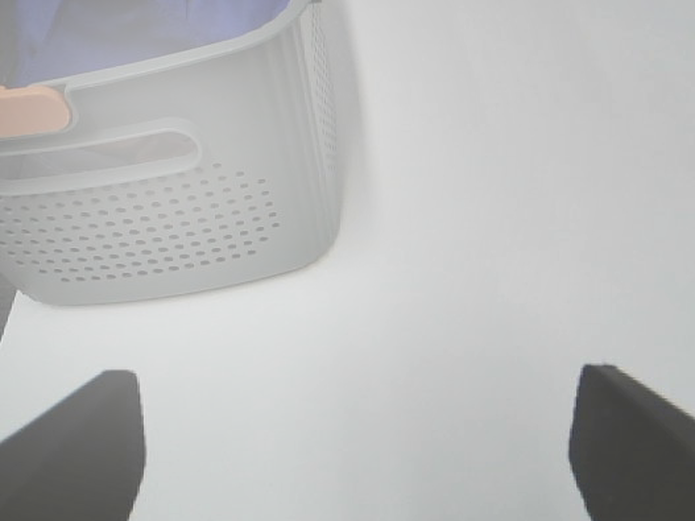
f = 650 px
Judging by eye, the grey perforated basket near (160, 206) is 37.9 centimeters from the camera.
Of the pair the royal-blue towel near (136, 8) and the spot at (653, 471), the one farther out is the royal-blue towel near (136, 8).
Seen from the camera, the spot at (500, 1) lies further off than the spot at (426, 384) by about 24.7 centimeters.
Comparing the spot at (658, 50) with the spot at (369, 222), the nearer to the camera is the spot at (369, 222).
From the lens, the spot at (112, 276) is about 43.1 centimeters away.
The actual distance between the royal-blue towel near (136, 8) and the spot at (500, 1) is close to 35.7 centimeters.
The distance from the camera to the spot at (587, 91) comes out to 54.5 centimeters.
